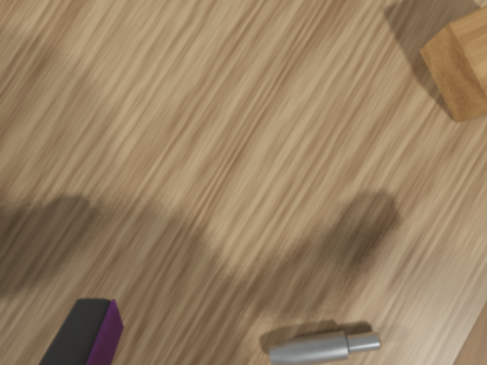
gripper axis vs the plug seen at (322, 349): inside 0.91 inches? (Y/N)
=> N
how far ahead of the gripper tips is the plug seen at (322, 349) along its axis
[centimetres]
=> about 1.6 centimetres
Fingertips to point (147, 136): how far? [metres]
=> about 0.082 metres
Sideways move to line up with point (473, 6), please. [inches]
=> 2.2 inches to the right
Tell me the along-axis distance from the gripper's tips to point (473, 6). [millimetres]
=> about 94 millimetres
